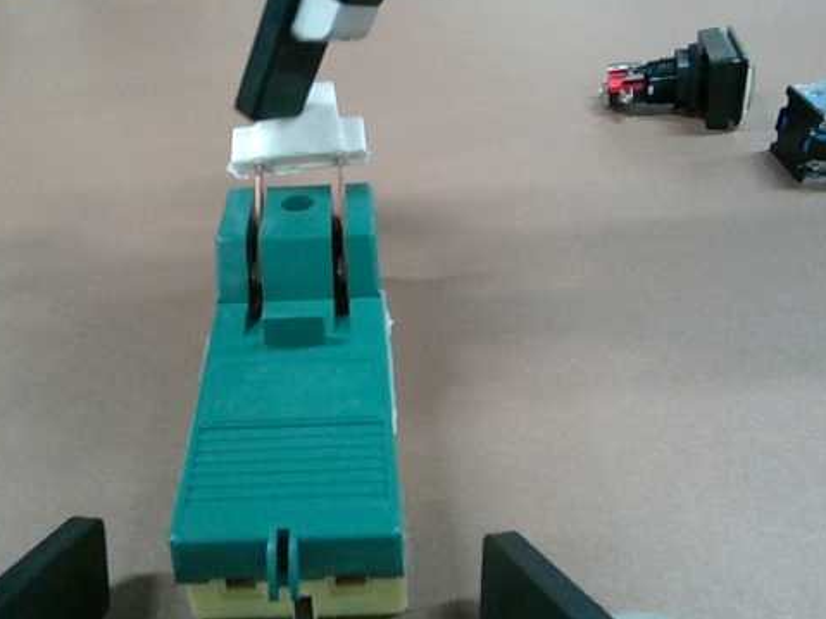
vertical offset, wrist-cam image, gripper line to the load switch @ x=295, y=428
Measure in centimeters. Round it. up: 4
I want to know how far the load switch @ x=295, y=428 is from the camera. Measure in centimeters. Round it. 14
